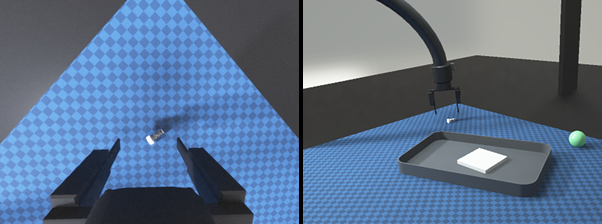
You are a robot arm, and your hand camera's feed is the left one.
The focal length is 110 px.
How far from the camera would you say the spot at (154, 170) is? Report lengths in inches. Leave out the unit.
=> 6.6
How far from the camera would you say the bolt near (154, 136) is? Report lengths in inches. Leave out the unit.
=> 6.0
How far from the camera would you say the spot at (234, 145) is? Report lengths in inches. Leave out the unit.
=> 6.7
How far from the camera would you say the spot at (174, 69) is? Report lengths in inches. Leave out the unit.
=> 5.9
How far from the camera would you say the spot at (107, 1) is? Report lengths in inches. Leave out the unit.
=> 28.1
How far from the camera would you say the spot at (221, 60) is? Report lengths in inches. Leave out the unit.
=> 6.0
